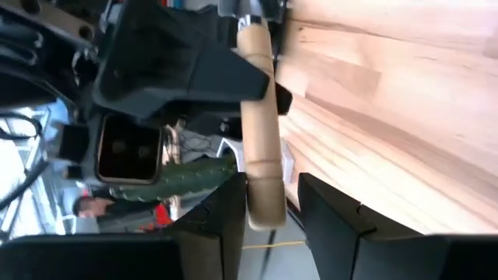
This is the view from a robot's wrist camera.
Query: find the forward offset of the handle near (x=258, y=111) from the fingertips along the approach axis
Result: That'd be 11 millimeters.
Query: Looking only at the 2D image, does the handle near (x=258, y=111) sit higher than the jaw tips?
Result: Yes.
